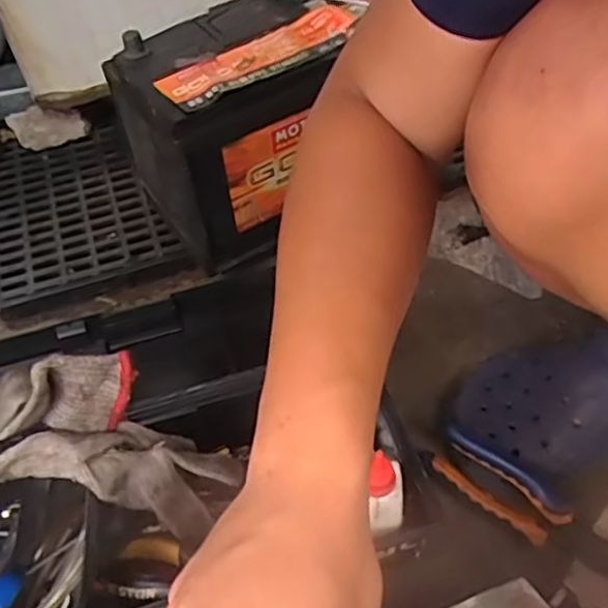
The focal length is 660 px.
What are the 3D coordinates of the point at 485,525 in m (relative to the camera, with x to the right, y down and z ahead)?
(0.146, 0.178, 0.531)

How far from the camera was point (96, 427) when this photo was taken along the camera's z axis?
493 millimetres

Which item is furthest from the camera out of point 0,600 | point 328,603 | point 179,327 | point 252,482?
point 179,327

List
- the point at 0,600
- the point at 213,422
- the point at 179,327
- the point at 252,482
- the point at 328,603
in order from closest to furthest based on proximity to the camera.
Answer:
the point at 328,603 < the point at 252,482 < the point at 0,600 < the point at 213,422 < the point at 179,327

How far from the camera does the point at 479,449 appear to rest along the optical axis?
0.536 meters

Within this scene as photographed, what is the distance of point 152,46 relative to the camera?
2.109ft

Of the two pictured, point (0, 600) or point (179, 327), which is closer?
point (0, 600)

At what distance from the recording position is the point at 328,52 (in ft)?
2.010

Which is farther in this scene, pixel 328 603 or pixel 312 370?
pixel 312 370

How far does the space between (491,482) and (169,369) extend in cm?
34.3

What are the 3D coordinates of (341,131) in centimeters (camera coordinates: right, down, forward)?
(2.1, -9.6, 36.6)

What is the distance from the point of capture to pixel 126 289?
2.415 ft

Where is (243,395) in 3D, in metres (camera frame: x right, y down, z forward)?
(-0.052, 0.079, 0.568)

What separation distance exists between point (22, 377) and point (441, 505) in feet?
1.106

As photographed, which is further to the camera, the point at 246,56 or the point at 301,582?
the point at 246,56

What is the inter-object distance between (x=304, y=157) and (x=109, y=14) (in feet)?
1.715

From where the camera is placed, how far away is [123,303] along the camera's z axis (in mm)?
740

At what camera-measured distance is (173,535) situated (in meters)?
0.486

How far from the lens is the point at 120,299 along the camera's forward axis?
73.8 centimetres

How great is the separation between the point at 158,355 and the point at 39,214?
25.5 centimetres

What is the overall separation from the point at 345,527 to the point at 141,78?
0.481 m

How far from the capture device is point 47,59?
76.7 cm

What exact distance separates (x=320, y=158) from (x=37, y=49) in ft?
1.716
